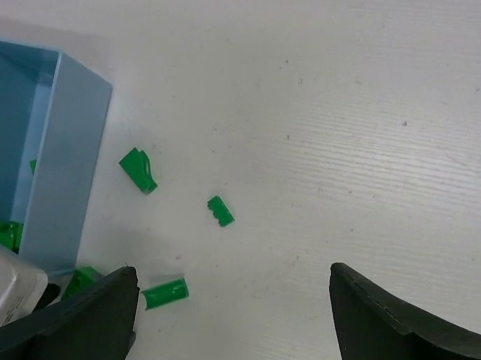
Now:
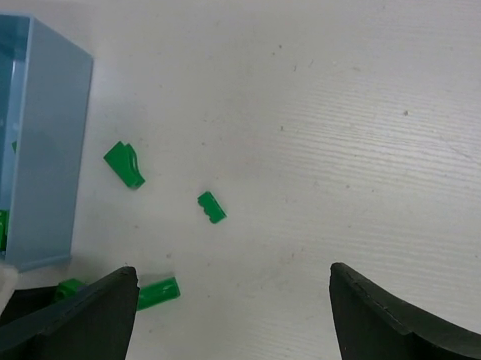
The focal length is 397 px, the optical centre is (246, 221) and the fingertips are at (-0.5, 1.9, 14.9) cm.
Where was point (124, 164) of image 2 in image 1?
[138, 170]
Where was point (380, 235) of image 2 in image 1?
[381, 238]
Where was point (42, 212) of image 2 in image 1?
[56, 217]
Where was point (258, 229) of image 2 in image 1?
[265, 232]
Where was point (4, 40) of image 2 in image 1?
[31, 63]
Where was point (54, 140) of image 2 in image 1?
[72, 150]
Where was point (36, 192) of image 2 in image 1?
[51, 199]
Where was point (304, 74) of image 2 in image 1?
[309, 87]
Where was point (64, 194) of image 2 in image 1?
[78, 199]
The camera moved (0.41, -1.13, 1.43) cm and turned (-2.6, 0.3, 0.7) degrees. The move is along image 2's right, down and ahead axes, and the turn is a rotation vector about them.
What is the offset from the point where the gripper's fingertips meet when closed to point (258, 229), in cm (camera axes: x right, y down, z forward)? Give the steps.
Match in image 1: (265, 232)
Lens distortion: small
With the camera's turn undone = (265, 232) rotated by (2.6, -0.3, -0.7) degrees = (263, 214)
Parallax in y = 214 - 229 = -15 px
Pixels from centre = 214 - 221 = -7 px
Depth = (focal length * move down - pixels from centre * move ahead) / parallax = (397 * (-1.13) - (-7) * 1.43) / (-15) = (-448.61 - (-10.01)) / (-15) = -438.6 / (-15) = 29.2 cm
Right of the camera = (x - centre x) * depth / focal length = (258 - 246) * 29.2 / 397 = 0.9 cm
Down from the camera = (y - centre y) * depth / focal length = (229 - 221) * 29.2 / 397 = 0.6 cm
From the fingertips = (right, down, depth) - fingertips = (0.9, 0.6, 29.2) - (-0.5, 1.9, 14.9) = (1.4, -1.3, 14.3) cm
Between the fingers? no
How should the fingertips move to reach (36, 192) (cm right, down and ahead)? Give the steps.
Match in image 1: (51, 199)
Lens distortion: too large to triangulate
Depth ≈ 27.3 cm
Right of the camera ≈ -14.6 cm
Down from the camera ≈ -2.0 cm
From the fingertips = (right, down, depth) - fingertips = (-14.6, -2.0, 27.3) - (-0.5, 1.9, 14.9) = (-14.1, -3.9, 12.4) cm
Between the fingers? no
